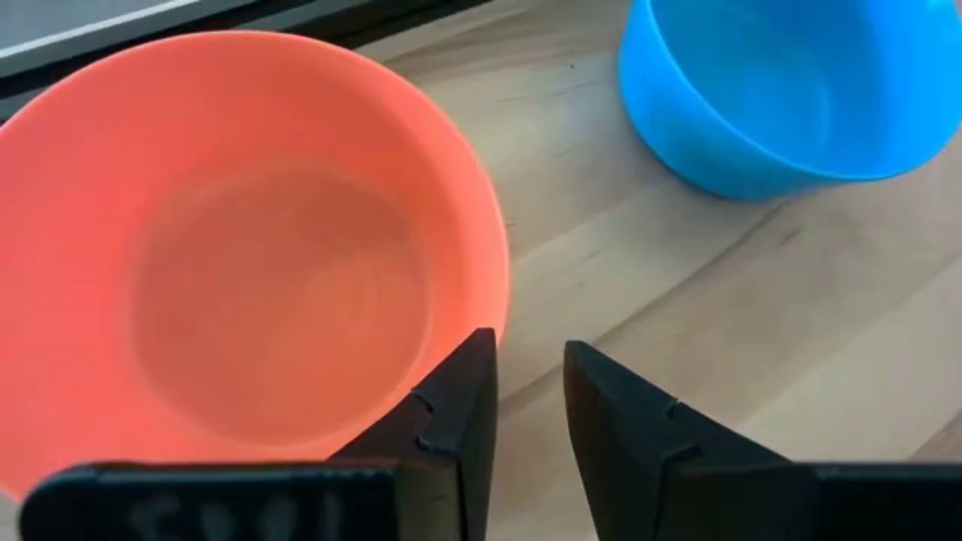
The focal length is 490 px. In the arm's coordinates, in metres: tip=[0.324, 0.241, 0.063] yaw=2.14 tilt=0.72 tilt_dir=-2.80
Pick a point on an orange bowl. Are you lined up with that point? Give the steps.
Orange bowl: at (256, 245)
Where the gripper would land if lowered straight down: (488, 386)
Gap right in the picture ≈ -0.074 m
Gap up in the picture ≈ 0.040 m
Picture right, in the arm's axes = (cos(yaw), sin(yaw)) = (cos(2.14), sin(2.14)) = (-0.539, 0.842)
Picture up, in the arm's axes = (-sin(yaw), cos(yaw)) = (-0.842, -0.539)
Move = gap right × picture right + gap up × picture up = -0.074 × (-0.539, 0.842) + 0.040 × (-0.842, -0.539) = (0.006, -0.084) m
Target = tip + move = (0.324, 0.241) + (0.006, -0.084) = (0.330, 0.157) m
Length of the move = √(0.006² + (-0.084)²) = 0.084 m
Lined up (within 0.02 m)? 0.084 ≥ 0.02, so no
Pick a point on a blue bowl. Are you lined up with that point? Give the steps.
Blue bowl: at (792, 95)
Where the gripper would land if lowered straight down: (488, 386)
Gap right in the picture ≈ 0.127 m
Gap up in the picture ≈ 0.121 m
Picture right, in the arm's axes = (cos(yaw), sin(yaw)) = (cos(2.14), sin(2.14)) = (-0.539, 0.842)
Picture up, in the arm's axes = (-sin(yaw), cos(yaw)) = (-0.842, -0.539)
Move = gap right × picture right + gap up × picture up = 0.127 × (-0.539, 0.842) + 0.121 × (-0.842, -0.539) = (-0.170, 0.042) m
Target = tip + move = (0.324, 0.241) + (-0.170, 0.042) = (0.154, 0.283) m
Length of the move = √((-0.170)² + 0.042²) = 0.175 m
Lined up (within 0.02 m)? 0.175 ≥ 0.02, so no
